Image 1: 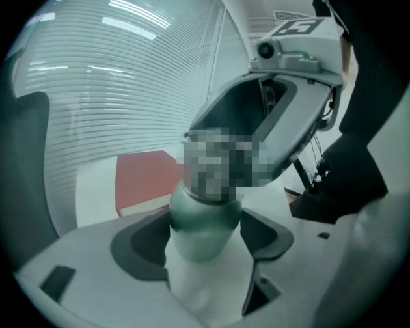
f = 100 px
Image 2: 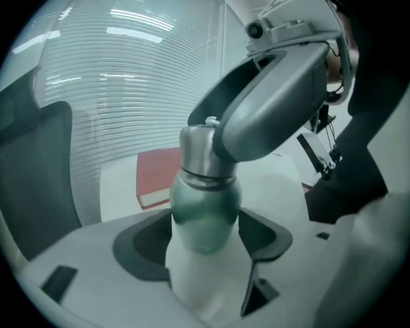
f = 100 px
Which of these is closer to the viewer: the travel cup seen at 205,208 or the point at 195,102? The travel cup seen at 205,208.
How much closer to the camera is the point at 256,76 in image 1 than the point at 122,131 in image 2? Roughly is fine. 10 inches.
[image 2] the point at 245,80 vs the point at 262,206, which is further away The point at 262,206.
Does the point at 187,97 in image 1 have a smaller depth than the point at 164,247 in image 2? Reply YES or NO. NO.
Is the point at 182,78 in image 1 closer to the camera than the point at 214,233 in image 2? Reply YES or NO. NO.
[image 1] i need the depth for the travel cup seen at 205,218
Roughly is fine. 3 inches.
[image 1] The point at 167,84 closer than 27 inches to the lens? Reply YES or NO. YES.
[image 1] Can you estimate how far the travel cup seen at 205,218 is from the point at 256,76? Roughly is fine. 5 inches.
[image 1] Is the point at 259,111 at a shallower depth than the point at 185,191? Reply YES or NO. NO.
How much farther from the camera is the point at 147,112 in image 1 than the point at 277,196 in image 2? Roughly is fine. 8 inches.
